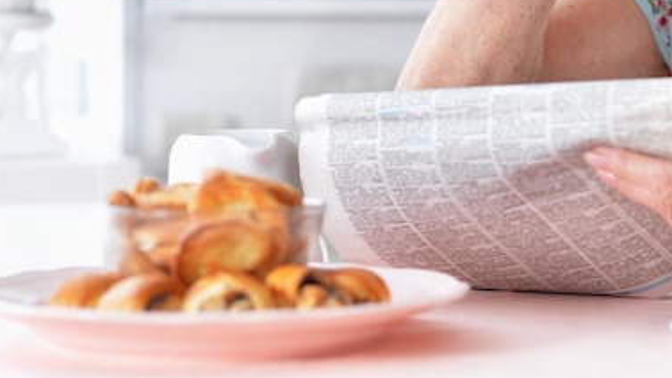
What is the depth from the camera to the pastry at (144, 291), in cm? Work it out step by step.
Edge pixels: (99, 298), (183, 295)
True size parallel to the image plane ≈ 4.7 cm
Apparent size = √((183 − 99)² + (298 − 295)²) = 84 px
Focal length ≈ 2590 px
Depth = focal length × true size ÷ apparent size = 2590 × 4.7 ÷ 84 = 144.9 cm
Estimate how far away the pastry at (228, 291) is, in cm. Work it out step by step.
Edge pixels: (184, 297), (274, 295)
True size parallel to the image plane ≈ 5.1 cm
Apparent size = √((274 − 184)² + (297 − 295)²) = 90 px
Depth = focal length × true size ÷ apparent size = 2590 × 5.1 ÷ 90 = 146.8 cm
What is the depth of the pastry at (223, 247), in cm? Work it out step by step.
Edge pixels: (174, 259), (286, 240)
True size parallel to the image plane ≈ 6.5 cm
Apparent size = √((286 − 174)² + (259 − 240)²) = 114 px
Depth = focal length × true size ÷ apparent size = 2590 × 6.5 ÷ 114 = 147.7 cm
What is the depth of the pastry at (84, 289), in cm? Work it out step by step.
Edge pixels: (48, 304), (120, 274)
True size parallel to the image plane ≈ 4.5 cm
Apparent size = √((120 − 48)² + (304 − 274)²) = 78 px
Depth = focal length × true size ÷ apparent size = 2590 × 4.5 ÷ 78 = 149.4 cm
